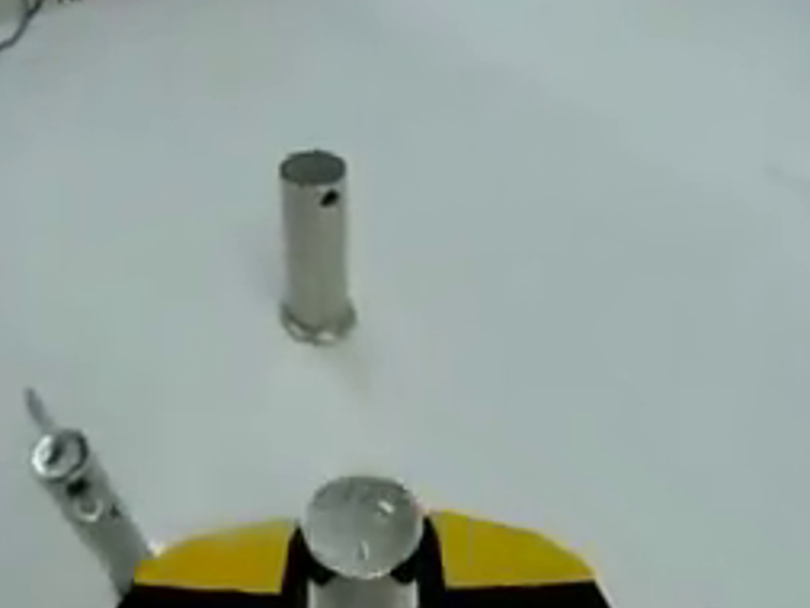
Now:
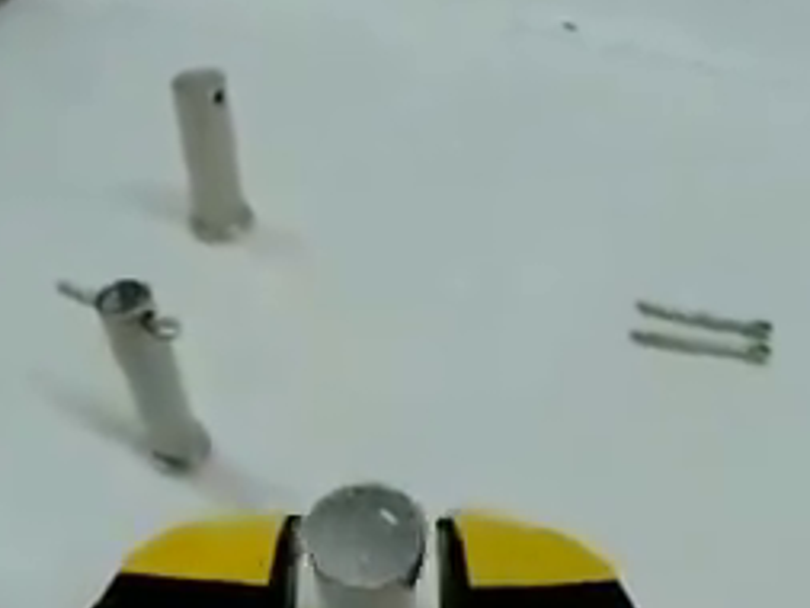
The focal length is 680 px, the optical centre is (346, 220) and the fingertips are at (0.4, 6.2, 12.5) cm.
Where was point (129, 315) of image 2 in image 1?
[66, 482]
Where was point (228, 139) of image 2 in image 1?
[339, 240]
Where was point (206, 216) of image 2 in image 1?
[300, 312]
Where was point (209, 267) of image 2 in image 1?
[285, 371]
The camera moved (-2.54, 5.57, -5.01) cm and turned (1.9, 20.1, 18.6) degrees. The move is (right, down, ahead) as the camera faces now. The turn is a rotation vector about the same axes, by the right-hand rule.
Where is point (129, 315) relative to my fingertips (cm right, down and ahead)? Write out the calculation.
Match in image 1: (66, 482)
Lens distortion: too large to triangulate
Depth: about 14.3 cm
Right of the camera: about -4.8 cm
Down from the camera: about 2.1 cm
From the fingertips = (right, down, depth) - fingertips = (-4.8, 2.1, 14.3) - (0.4, 6.2, 12.5) = (-5.2, -4.1, 1.8) cm
Between the fingers? no
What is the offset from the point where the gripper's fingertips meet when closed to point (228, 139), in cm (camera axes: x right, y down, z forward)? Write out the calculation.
Match in image 1: (339, 240)
Lens distortion: small
Without the rotation = (339, 240) rotated by (-1.9, -20.1, -18.6) degrees = (105, 306)
Parallax in y = 306 - 139 = 167 px
Pixels from centre = 306 - 220 = 86 px
Depth = (focal length * move down - pixels from centre * move ahead) / parallax = (680 * 5.57 - 86 * (-5.01)) / 167 = (3787.6 - (-430.86)) / 167 = 4218.46 / 167 = 25.3 cm
Right of the camera = (x - centre x) * depth / focal length = (228 - 346) * 25.3 / 680 = -4.4 cm
Down from the camera = (y - centre y) * depth / focal length = (139 - 220) * 25.3 / 680 = -3.0 cm
From the fingertips = (right, down, depth) - fingertips = (-4.4, -3.0, 25.3) - (0.4, 6.2, 12.5) = (-4.8, -9.2, 12.8) cm
Between the fingers? no
